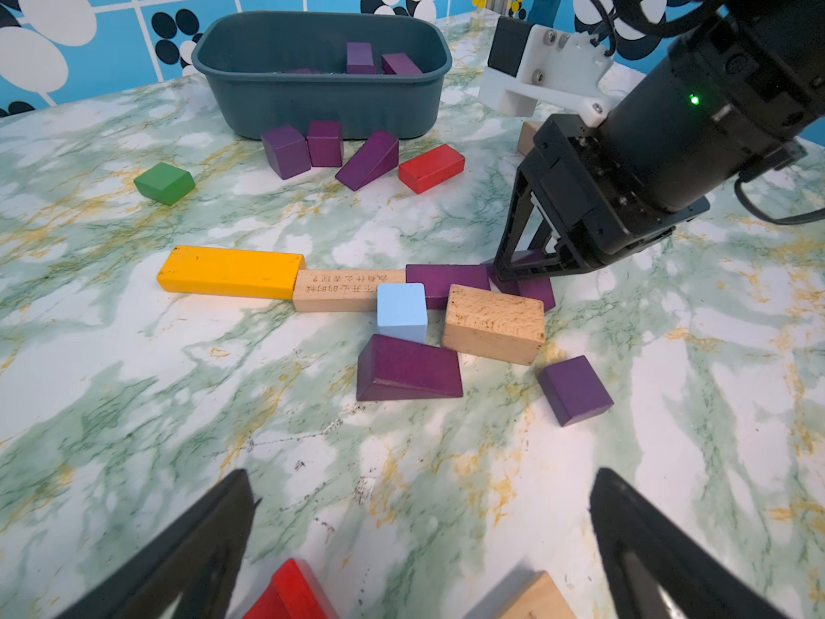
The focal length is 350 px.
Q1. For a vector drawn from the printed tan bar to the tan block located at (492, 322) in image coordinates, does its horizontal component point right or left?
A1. right

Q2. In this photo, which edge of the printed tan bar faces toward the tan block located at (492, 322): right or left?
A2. right

